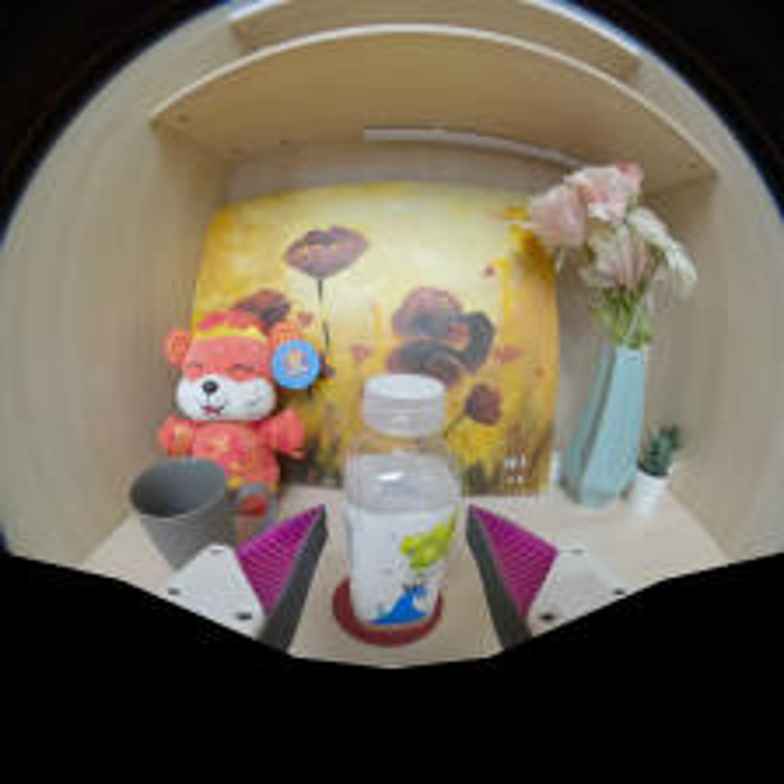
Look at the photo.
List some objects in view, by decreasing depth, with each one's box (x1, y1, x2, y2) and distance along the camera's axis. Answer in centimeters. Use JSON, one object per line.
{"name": "yellow flower painting", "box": [192, 182, 560, 494], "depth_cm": 34.0}
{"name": "light blue vase", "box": [564, 346, 644, 508], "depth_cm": 28.6}
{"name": "red plush toy", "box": [158, 312, 304, 490], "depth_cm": 26.1}
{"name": "pink artificial flower", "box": [528, 186, 584, 248], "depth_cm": 23.2}
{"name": "pink artificial flower", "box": [581, 228, 651, 290], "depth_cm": 23.1}
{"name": "gray mug", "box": [130, 458, 276, 570], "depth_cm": 21.2}
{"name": "red round coaster", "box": [332, 578, 444, 648], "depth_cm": 20.3}
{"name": "pink artificial flower", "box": [567, 164, 640, 228], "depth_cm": 18.8}
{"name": "clear plastic bottle", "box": [343, 374, 462, 630], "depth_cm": 13.2}

